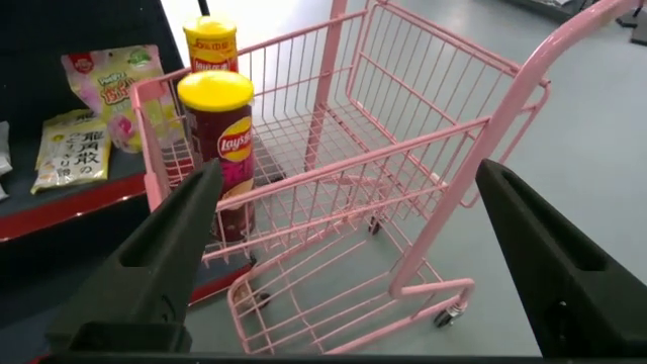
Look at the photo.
Prompt: From the camera, how far is pixel (x=29, y=302)?
Response: About 35.3 inches.

Prompt: From the camera, how far is pixel (x=625, y=36)?
Response: About 88.9 inches.

Prompt: From the camera, how far is pixel (x=477, y=349)?
Response: About 35.4 inches.

Prompt: From the camera, how far is pixel (x=47, y=114)?
Response: About 31.2 inches.

Prompt: From the camera, how far is pixel (x=554, y=105)?
Response: About 67.9 inches.

Prompt: From the camera, how far is pixel (x=631, y=260)?
Response: About 44.7 inches.

Prompt: Estimate depth: pixel (x=521, y=23).
Response: About 100.7 inches.

Prompt: Give the 3D distance separating pixel (x=554, y=105) and pixel (x=625, y=36).
Response: About 45.1 inches.

